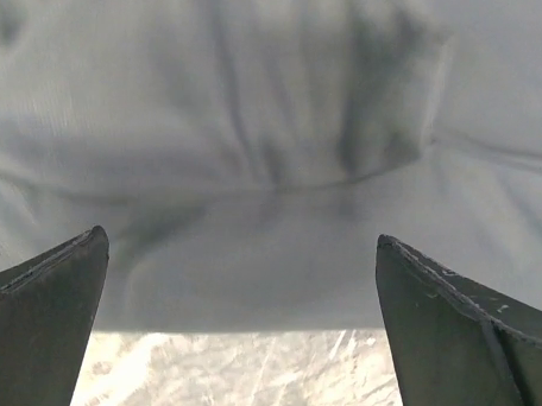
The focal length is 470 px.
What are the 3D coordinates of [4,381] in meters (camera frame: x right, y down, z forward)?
(-0.053, 0.035, 0.090)

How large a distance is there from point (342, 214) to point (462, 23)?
10.2 cm

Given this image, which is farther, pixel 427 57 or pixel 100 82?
pixel 427 57

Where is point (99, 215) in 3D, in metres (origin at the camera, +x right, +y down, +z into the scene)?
(-0.071, 0.005, 0.191)

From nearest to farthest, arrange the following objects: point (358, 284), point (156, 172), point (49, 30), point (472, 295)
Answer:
point (472, 295) < point (49, 30) < point (156, 172) < point (358, 284)

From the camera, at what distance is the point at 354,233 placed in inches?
8.86

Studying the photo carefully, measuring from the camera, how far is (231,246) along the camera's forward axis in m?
0.211

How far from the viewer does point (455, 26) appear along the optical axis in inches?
8.19

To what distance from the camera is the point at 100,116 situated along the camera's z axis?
0.180m

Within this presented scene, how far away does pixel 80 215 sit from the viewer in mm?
189

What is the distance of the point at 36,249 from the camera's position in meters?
0.189

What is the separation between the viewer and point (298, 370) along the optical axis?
24.0cm

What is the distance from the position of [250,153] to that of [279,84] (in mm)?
32

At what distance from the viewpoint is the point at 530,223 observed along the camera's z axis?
0.826 ft

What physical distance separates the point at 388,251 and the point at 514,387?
6.9cm

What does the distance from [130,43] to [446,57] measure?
13.9cm

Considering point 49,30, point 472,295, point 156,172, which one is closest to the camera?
point 472,295

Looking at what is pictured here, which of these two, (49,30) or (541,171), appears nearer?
(49,30)

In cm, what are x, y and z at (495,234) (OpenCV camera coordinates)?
(11.8, 1.6, 24.7)

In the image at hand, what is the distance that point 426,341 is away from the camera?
10.5cm

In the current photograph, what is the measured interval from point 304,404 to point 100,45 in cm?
19.9

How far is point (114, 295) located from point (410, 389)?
0.442ft
